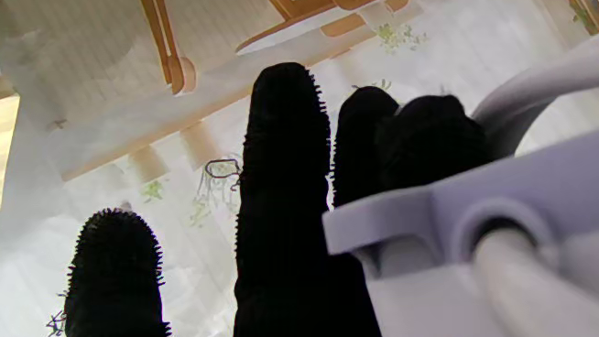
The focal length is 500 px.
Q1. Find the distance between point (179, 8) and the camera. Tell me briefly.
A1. 651 millimeters or so.

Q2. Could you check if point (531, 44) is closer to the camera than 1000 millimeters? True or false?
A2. true

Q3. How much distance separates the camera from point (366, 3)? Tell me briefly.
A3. Maybe 688 millimeters.

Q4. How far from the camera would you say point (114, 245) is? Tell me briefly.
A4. It's roughly 140 millimeters from the lens.

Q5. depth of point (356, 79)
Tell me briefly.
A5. Close to 652 millimeters.

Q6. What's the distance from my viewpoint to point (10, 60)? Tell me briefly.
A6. 610 millimeters, roughly.

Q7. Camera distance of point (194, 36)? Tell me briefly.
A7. Roughly 642 millimeters from the viewpoint.

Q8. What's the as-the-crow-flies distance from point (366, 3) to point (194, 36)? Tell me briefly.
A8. approx 236 millimeters

